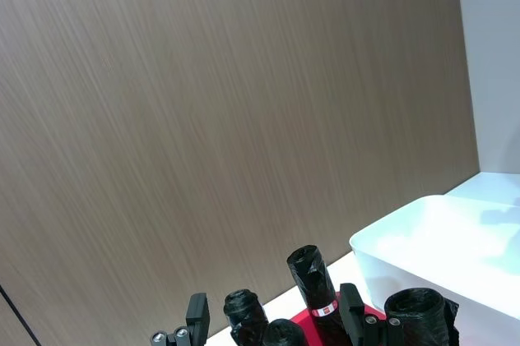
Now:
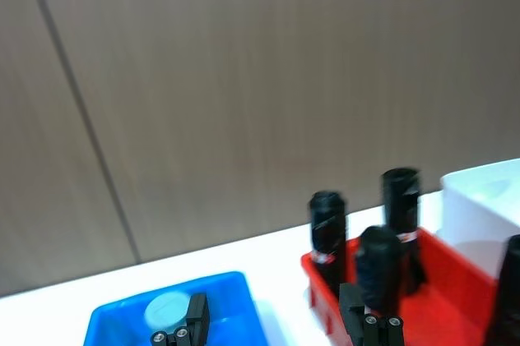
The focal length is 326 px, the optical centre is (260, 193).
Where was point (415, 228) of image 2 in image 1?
[332, 299]
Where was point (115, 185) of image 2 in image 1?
[39, 334]
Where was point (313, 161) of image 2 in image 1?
[238, 251]
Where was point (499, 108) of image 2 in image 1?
[387, 159]
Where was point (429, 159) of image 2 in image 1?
[345, 218]
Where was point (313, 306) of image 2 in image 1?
out of view
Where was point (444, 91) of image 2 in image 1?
[336, 159]
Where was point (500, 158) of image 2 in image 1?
[407, 198]
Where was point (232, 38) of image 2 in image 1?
[129, 167]
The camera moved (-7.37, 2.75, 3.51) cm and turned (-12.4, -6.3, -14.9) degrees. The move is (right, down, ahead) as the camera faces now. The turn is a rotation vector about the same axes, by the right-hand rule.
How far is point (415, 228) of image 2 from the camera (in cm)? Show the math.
In image 1: (332, 299)
Lens distortion: small
Without the rotation = (332, 299) rotated by (12.4, 6.3, 14.9) degrees = (345, 246)
Parallax in x = 345 - 415 = -70 px
Pixels from centre = 345 - 260 = 85 px
Depth = (focal length * move right - pixels from centre * move ahead) / parallax = (326 * (-7.37) - 85 * 3.51) / (-70) = (-2402.62 - 298.35) / (-70) = -2700.97 / (-70) = 38.6 cm
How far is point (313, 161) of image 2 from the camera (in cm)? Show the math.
In image 1: (238, 251)
Lens distortion: small
Without the rotation = (238, 251) rotated by (12.4, 6.3, 14.9) degrees = (269, 178)
Parallax in x = 269 - 313 = -44 px
Pixels from centre = 269 - 260 = 9 px
Depth = (focal length * move right - pixels from centre * move ahead) / parallax = (326 * (-7.37) - 9 * 3.51) / (-44) = (-2402.62 - 31.59) / (-44) = -2434.21 / (-44) = 55.3 cm
